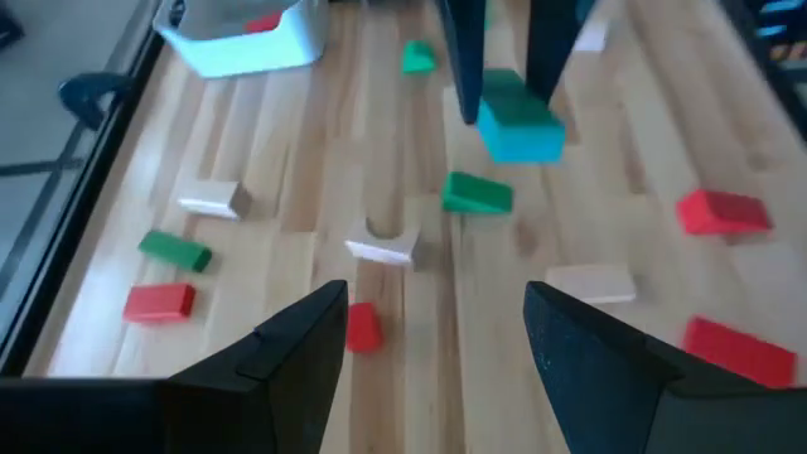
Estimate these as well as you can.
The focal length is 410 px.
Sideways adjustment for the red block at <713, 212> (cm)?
23.2 centimetres right

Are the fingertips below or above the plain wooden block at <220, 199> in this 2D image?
below

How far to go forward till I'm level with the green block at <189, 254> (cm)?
approx. 26.9 centimetres

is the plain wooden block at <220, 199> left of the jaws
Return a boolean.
true

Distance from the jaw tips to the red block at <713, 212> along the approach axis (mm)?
approx. 210 millimetres

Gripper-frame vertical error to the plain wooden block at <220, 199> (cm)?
5.4 centimetres down

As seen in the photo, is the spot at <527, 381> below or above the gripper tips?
below

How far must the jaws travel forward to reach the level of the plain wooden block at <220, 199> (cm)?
approx. 29.4 centimetres

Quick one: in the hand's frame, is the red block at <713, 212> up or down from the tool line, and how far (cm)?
4.0 centimetres down

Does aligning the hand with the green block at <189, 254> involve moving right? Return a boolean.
false

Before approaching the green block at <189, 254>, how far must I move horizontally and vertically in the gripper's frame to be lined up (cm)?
22.3 centimetres left / 10.2 centimetres down

